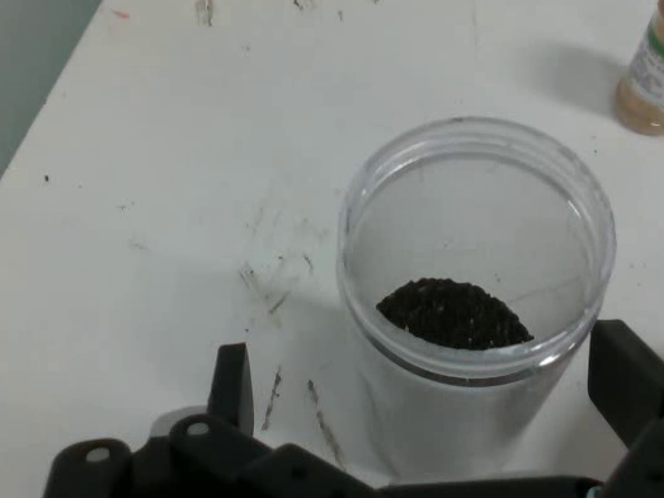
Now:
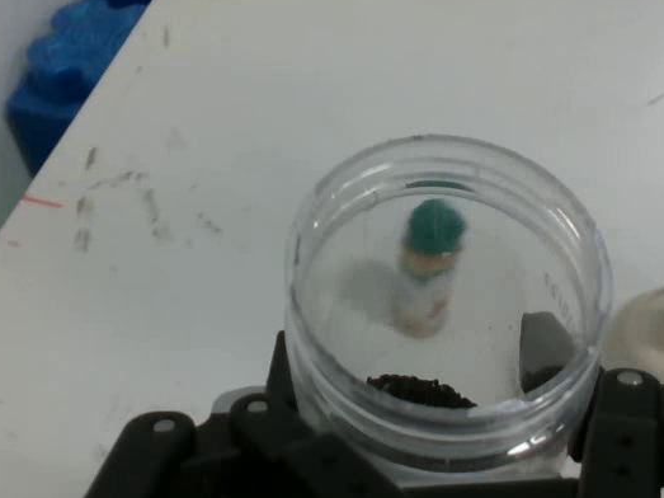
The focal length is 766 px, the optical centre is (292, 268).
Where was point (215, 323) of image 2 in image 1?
[377, 118]
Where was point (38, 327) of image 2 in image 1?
[159, 119]
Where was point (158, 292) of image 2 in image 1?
[303, 79]
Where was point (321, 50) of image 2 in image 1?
out of view
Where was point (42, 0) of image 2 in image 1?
out of view
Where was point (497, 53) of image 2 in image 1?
out of view
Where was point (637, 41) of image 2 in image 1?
out of view
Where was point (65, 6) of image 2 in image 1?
out of view
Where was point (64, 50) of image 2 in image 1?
out of view
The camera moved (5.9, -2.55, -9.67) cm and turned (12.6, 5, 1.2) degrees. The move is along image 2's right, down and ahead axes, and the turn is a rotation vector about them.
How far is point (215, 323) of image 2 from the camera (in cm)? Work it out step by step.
Match in image 1: (377, 118)
Lens distortion: small
With the camera's turn undone = (377, 118) rotated by (-12.6, -5, -1.2) degrees = (307, 288)
Parallax in x = 307 - 215 = 92 px
Pixels from centre = 307 - 292 = 15 px
Depth = (focal length * move right - pixels from centre * move ahead) / parallax = (766 * 5.9 - 15 * (-9.67)) / 92 = (4519.4 - (-145.05)) / 92 = 4664.45 / 92 = 50.7 cm
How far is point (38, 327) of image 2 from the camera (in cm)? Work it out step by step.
Match in image 1: (159, 119)
Lens distortion: small
With the camera's turn undone = (159, 119) rotated by (-12.6, -5, -1.2) degrees = (90, 292)
Parallax in x = 90 - 38 = 52 px
Pixels from centre = 90 - 292 = -202 px
Depth = (focal length * move right - pixels from centre * move ahead) / parallax = (766 * 5.9 - (-202) * (-9.67)) / 52 = (4519.4 - 1953.34) / 52 = 2566.06 / 52 = 49.3 cm
